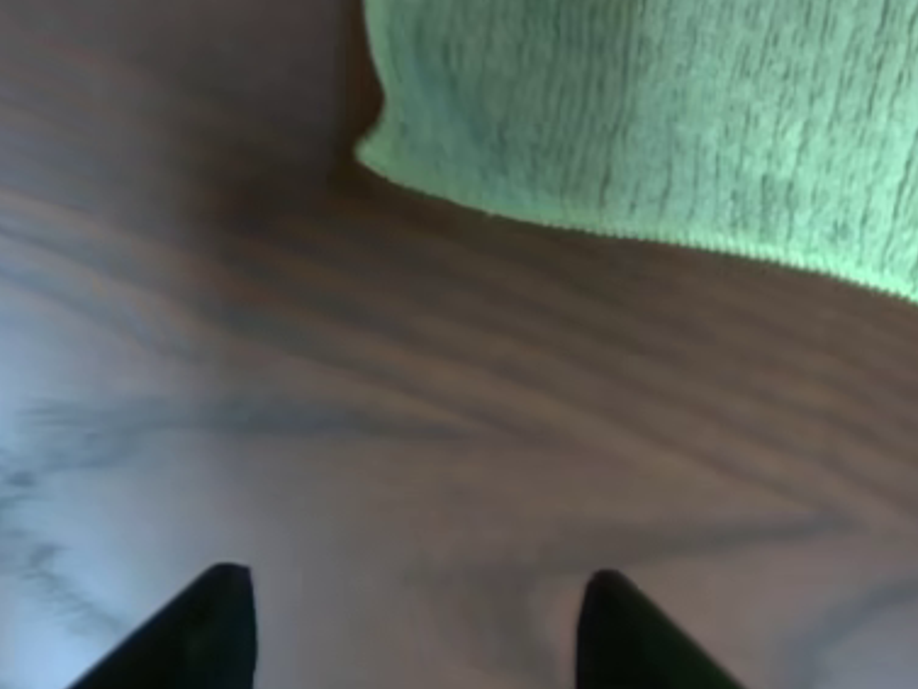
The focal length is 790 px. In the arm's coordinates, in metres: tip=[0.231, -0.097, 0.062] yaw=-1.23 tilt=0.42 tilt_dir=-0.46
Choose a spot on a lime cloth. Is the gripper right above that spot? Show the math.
Lime cloth: pixel (838, 81)
Going straight down, the gripper lands at: (294, 430)
Error right in the picture ≈ 0.127 m
Error up in the picture ≈ 0.076 m
Picture right, in the arm's axes = (cos(yaw), sin(yaw)) = (cos(-1.23), sin(-1.23)) = (0.334, -0.942)
Picture up, in the arm's axes = (-sin(yaw), cos(yaw)) = (0.942, 0.334)
Move = error right * picture right + error up * picture up = 0.127 * (0.334, -0.942) + 0.076 * (0.942, 0.334) = (0.114, -0.094) m
Target = tip + move = (0.231, -0.097) + (0.114, -0.094) = (0.345, -0.191) m
Distance to move = sqrt(0.114^2 + (-0.094)^2) = 0.148 m
Lined up (within 0.02 m)? 0.148 >= 0.02, so no
